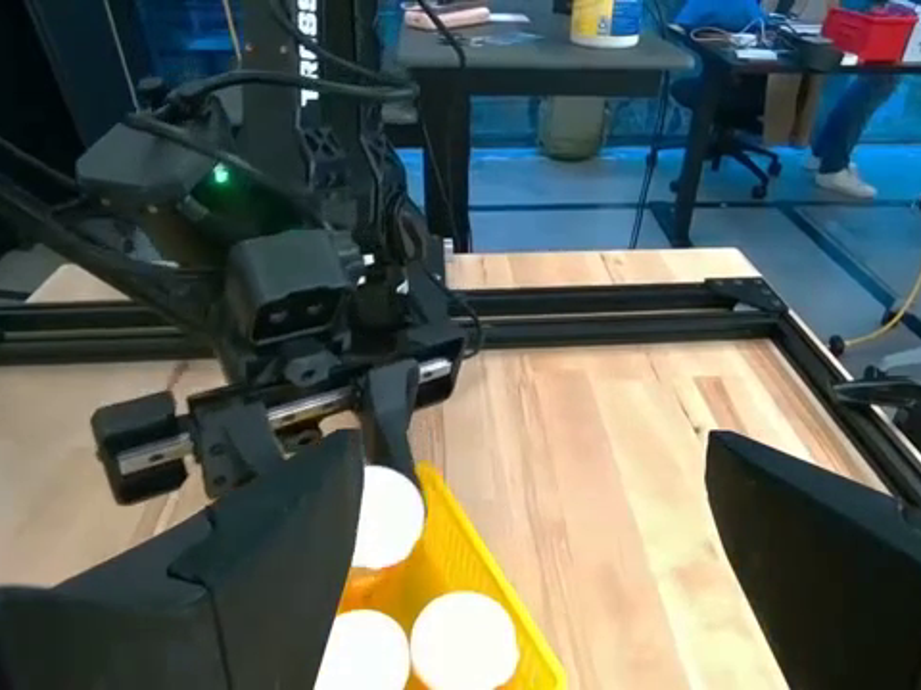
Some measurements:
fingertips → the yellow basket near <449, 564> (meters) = 0.261
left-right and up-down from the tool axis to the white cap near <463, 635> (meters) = 0.021 left; 0.154 down
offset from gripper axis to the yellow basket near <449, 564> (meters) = 0.032 left; 0.181 down
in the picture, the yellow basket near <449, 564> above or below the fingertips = below
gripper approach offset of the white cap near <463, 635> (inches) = 4.3
